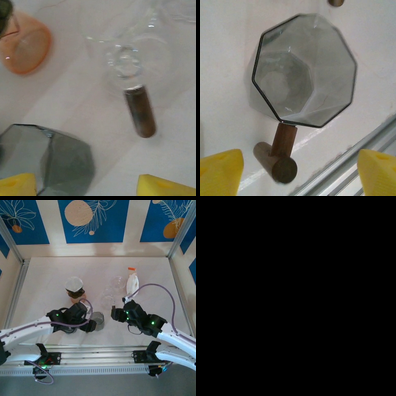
axial distance tip to the orange cup at pixel [23, 44] (inches):
13
required lateral move for the orange cup at pixel [23, 44]:
left
Image vertical correction to aim the gripper at the orange cup at pixel [23, 44]:
up
